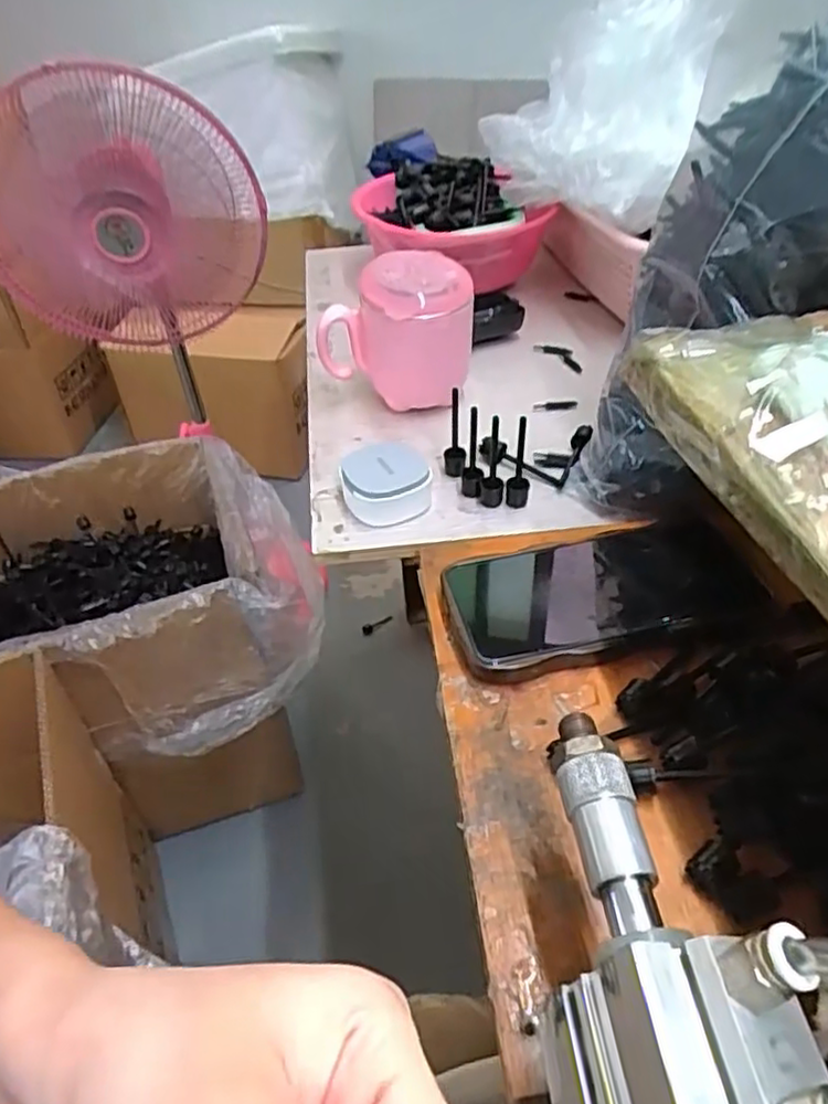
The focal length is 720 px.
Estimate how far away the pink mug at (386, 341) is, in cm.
53.2
